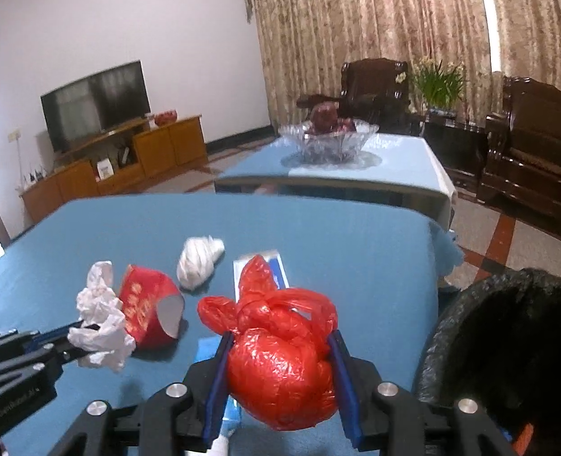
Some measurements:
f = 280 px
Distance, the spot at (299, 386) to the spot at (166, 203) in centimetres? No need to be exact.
61 cm
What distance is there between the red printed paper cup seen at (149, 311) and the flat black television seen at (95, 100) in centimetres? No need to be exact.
296 cm
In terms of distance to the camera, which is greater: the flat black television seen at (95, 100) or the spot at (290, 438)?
the flat black television seen at (95, 100)
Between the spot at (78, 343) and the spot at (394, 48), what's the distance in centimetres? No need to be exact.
305 cm
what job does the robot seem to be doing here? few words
Clearing rubbish off the table
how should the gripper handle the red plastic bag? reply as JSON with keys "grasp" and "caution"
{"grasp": "pinch the gathered top of the bag and lift from above", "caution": "thin plastic can tear or slip, so move smoothly and don't drag it"}
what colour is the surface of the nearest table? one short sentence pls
The nearest table's surface is blue.
